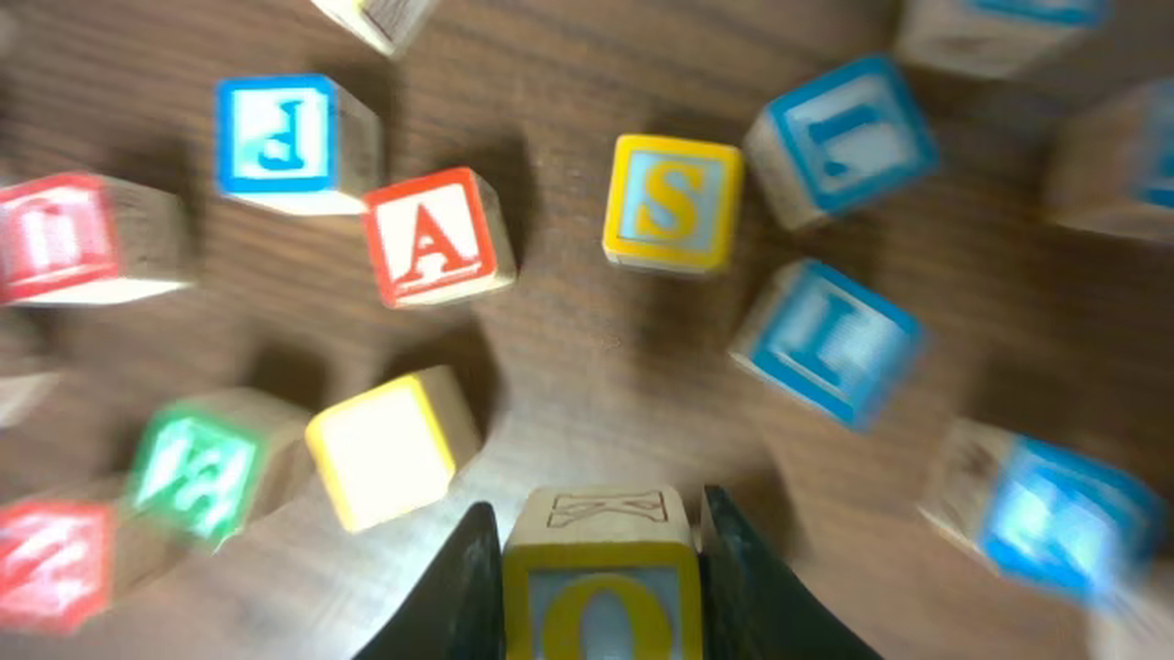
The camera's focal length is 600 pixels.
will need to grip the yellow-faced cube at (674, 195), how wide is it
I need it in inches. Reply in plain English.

Best guess: 1.2 inches.

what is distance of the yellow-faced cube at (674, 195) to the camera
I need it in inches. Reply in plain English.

Depth: 5.8 inches.

